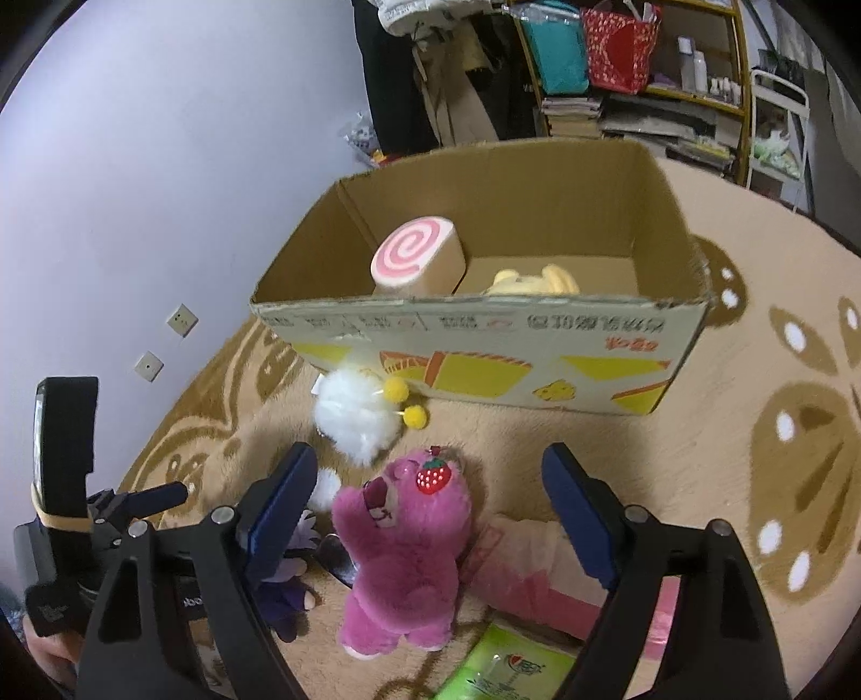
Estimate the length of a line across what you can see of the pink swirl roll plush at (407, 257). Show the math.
Physical size ≈ 7.4 cm
Edge pixels: (372, 259), (464, 255)
Size in pixels = √((464 - 372)² + (259 - 255)²) = 92 px
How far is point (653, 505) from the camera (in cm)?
14.4
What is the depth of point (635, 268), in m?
0.224
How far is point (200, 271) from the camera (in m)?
0.877
